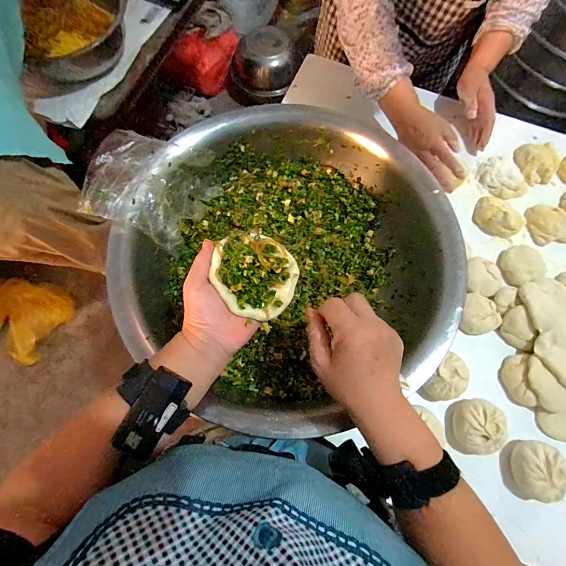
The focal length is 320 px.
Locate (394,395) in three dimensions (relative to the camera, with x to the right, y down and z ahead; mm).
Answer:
(103, 104, 294)

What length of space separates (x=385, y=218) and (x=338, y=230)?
85 mm

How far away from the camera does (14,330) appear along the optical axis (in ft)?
3.66

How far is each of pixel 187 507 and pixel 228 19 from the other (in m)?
1.95

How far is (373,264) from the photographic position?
0.55 m

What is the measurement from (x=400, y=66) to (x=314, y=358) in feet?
1.75

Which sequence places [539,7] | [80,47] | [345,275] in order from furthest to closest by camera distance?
[80,47]
[539,7]
[345,275]

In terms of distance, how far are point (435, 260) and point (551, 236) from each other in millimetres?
294

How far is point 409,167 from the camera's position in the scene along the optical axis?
0.48 m

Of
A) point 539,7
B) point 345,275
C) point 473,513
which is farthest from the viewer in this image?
point 539,7

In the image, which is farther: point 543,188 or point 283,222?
point 543,188

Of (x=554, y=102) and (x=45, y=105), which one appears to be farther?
(x=554, y=102)

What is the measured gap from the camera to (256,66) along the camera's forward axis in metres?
1.49

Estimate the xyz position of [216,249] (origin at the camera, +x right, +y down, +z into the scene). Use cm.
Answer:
(-7.4, -3.7, 35.2)

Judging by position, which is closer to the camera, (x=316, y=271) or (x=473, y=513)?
(x=473, y=513)

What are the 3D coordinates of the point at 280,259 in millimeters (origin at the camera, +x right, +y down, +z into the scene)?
(-3, -26, 358)

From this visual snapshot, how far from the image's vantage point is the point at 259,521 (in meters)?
0.20

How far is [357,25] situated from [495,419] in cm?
66.1

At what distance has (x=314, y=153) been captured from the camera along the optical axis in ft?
1.77

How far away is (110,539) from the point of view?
189 mm

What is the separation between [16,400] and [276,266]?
1.37m

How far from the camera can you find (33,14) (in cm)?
66.7

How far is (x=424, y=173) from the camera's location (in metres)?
0.47
